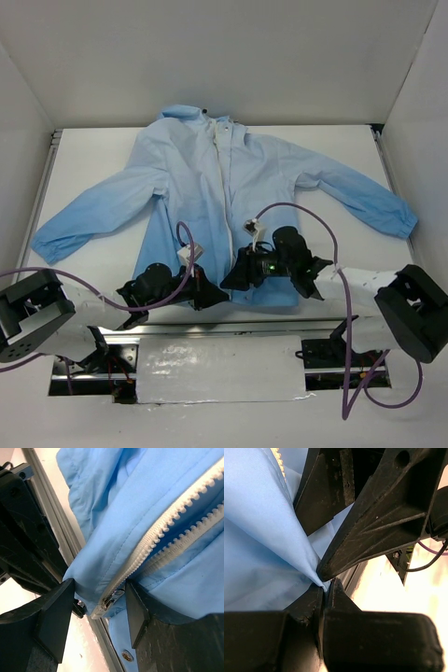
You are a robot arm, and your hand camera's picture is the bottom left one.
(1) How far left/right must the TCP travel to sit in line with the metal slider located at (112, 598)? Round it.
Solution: 0.01 meters to the right
